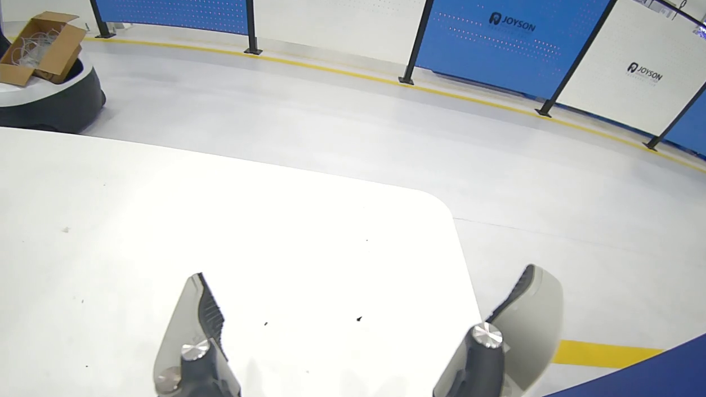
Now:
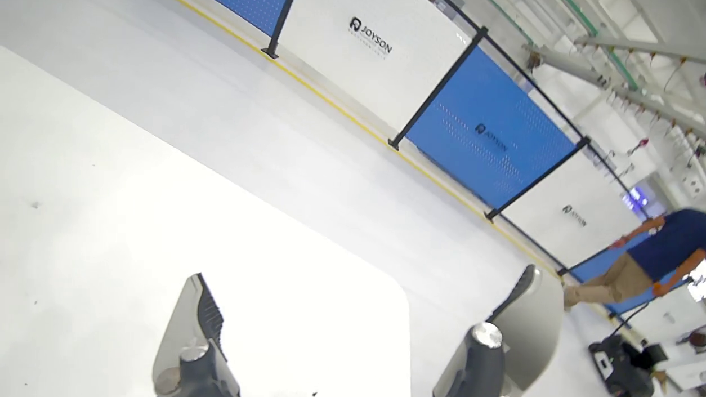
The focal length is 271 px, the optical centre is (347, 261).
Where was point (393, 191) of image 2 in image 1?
[422, 128]
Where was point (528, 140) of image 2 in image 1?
[556, 6]
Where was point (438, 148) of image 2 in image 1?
[455, 63]
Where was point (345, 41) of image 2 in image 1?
[317, 1]
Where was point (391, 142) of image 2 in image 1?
[402, 79]
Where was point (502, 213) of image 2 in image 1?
[557, 101]
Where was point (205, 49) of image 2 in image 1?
[199, 76]
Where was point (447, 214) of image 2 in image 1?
[491, 129]
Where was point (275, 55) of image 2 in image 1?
[258, 50]
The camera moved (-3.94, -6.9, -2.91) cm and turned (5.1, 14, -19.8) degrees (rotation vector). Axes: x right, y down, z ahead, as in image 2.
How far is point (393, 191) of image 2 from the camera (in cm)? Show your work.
In image 1: (422, 128)
Lens distortion: small
Without the rotation = (422, 128) rotated by (-5.1, -14, 19.8) degrees = (387, 182)
Disparity in y = 182 - 191 = -9 px, too small to triangulate
Estimated depth: about 211.8 cm
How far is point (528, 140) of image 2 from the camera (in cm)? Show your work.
In image 1: (556, 6)
Lens distortion: too large to triangulate
Estimated depth: about 248.1 cm
